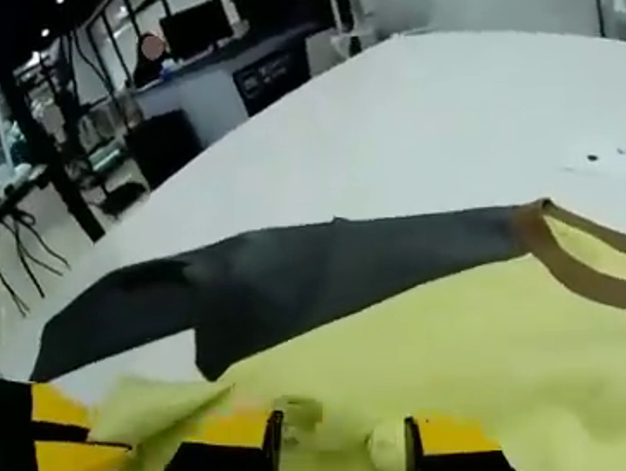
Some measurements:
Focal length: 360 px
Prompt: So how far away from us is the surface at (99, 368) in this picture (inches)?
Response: 9.0in

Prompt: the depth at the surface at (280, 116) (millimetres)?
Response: 525mm

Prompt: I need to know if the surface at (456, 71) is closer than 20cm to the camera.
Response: nope

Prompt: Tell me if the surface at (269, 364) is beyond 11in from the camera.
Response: nope

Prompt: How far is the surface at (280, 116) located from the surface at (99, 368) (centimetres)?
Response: 42.1cm

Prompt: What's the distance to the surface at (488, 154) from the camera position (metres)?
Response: 0.277m

